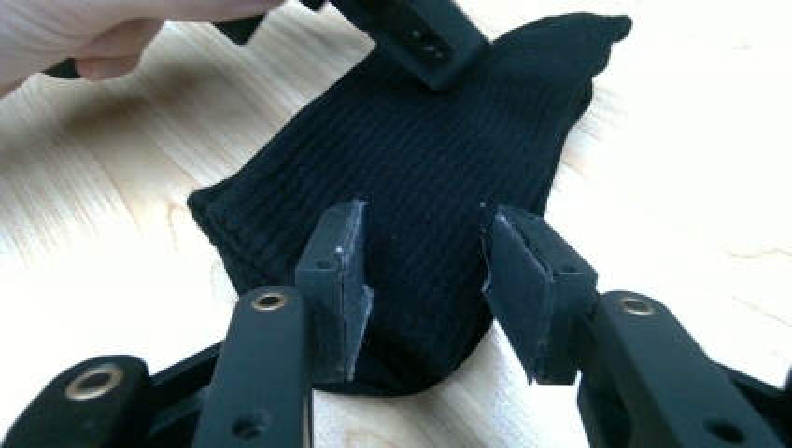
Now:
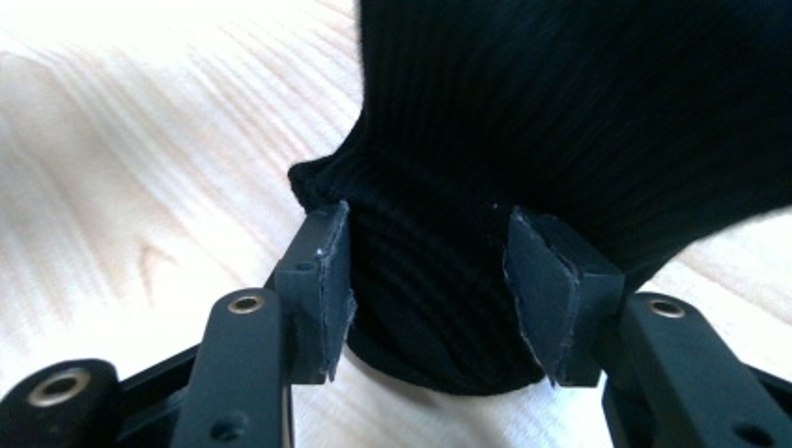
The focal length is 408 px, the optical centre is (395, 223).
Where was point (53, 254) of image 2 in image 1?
[94, 211]
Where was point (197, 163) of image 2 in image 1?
[214, 136]
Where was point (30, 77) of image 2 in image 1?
hidden
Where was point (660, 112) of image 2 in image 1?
moved
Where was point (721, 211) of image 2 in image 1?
moved
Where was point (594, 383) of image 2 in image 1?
on the gripper
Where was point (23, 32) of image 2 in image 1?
hidden
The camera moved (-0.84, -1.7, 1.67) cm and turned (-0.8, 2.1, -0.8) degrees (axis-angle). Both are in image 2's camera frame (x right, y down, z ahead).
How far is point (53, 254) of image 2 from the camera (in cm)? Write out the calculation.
Same point in image 1: (94, 211)
Lens distortion: small
Corrected for the turn = (94, 211) rotated by (0.8, -2.1, 0.8) degrees = (70, 200)
Disparity in y = 200 - 254 = -54 px
Pixels from centre = 200 - 223 = -23 px
Depth = (focal length * move down - pixels from centre * move ahead) / disparity = (408 * (-1.7) - (-23) * 1.67) / (-54) = (-693.6 - (-38.41)) / (-54) = -655.19 / (-54) = 12.1 cm
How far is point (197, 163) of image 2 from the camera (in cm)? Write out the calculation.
Same point in image 1: (214, 136)
Lens distortion: small
Corrected for the turn = (214, 136) rotated by (0.8, -2.1, 0.8) degrees = (196, 126)
Disparity in y = 126 - 163 = -37 px
Pixels from centre = 126 - 223 = -97 px
Depth = (focal length * move down - pixels from centre * move ahead) / disparity = (408 * (-1.7) - (-97) * 1.67) / (-37) = (-693.6 - (-161.99)) / (-37) = -531.61 / (-37) = 14.4 cm
